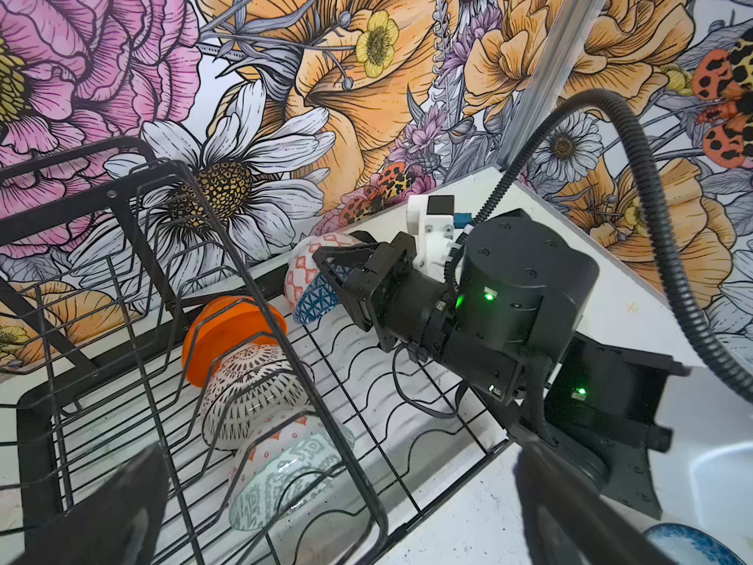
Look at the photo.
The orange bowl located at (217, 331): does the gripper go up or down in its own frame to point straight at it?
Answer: down
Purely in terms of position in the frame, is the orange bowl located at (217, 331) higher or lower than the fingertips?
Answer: higher
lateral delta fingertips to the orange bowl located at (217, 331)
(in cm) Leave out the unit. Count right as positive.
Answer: -11.8
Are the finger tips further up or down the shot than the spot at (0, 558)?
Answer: up
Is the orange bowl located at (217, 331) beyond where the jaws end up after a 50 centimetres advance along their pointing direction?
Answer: no
